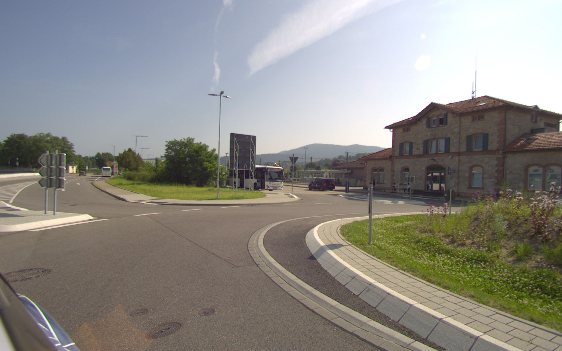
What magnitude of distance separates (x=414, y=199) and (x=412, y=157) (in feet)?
31.4

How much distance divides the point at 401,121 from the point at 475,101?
8.37 metres

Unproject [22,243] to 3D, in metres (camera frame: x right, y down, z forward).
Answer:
(-6.20, 1.64, 7.14)

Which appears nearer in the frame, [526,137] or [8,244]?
[8,244]

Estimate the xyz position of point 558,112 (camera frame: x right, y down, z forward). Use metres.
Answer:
(27.94, -5.95, 28.95)

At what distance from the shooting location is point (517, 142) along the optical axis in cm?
2688

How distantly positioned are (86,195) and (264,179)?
769 inches

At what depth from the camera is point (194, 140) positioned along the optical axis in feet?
144

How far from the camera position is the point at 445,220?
8384 mm

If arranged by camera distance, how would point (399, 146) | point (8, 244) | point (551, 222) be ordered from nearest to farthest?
point (551, 222) → point (8, 244) → point (399, 146)

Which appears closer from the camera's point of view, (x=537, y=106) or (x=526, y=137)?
(x=526, y=137)

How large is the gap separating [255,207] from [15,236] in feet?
41.9

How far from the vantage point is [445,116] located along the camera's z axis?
105 ft

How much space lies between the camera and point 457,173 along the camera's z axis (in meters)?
30.8

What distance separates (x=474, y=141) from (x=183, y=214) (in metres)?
29.5

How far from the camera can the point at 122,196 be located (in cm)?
2682

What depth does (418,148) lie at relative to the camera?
35443 millimetres

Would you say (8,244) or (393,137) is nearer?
(8,244)

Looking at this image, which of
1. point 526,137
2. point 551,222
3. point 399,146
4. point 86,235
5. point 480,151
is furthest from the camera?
point 399,146

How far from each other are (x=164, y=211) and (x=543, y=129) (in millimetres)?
34123

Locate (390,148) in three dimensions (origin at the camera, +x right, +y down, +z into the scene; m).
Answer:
(17.03, -3.86, 43.70)

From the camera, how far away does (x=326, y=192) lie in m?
42.1

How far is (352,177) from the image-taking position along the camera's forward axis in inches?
2221
